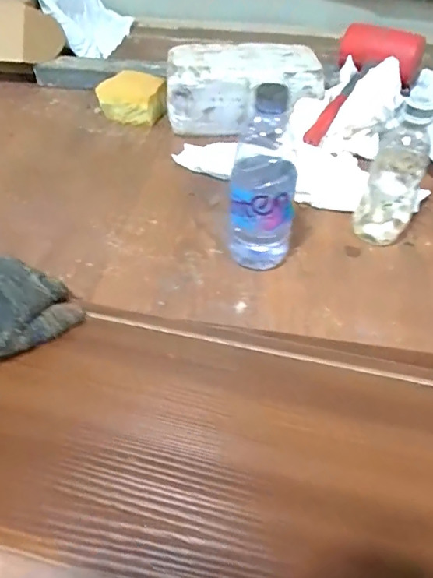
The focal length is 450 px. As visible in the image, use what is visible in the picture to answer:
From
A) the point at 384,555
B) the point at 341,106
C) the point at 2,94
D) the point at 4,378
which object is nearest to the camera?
the point at 384,555

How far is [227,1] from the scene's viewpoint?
1101 millimetres

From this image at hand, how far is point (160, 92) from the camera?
72.3cm

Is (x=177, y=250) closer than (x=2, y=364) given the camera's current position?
No

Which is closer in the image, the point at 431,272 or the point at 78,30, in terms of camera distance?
the point at 431,272

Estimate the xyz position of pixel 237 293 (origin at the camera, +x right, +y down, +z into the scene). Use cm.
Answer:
(2.2, 0.5, 49.4)

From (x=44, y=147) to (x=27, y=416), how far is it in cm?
50.0

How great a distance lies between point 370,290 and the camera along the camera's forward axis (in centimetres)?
50.3

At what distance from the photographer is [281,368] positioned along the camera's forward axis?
394 millimetres

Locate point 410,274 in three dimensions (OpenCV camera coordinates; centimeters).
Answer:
(22.3, -1.7, 52.1)

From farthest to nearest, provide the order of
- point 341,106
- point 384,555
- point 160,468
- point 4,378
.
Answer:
point 341,106, point 4,378, point 160,468, point 384,555

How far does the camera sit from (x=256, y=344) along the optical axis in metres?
0.414

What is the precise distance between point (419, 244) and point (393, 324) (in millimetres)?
140

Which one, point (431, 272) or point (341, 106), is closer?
point (431, 272)

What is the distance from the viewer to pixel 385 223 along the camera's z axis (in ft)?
1.762

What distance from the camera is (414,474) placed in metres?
0.337

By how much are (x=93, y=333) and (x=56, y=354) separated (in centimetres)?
3.7

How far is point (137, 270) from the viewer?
525 millimetres

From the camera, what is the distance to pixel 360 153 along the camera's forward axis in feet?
2.241

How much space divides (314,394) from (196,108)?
486 mm

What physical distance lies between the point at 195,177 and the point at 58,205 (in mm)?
192

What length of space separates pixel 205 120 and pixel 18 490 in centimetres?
56.0

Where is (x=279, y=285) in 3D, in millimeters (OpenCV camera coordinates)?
(70, -4, 505)
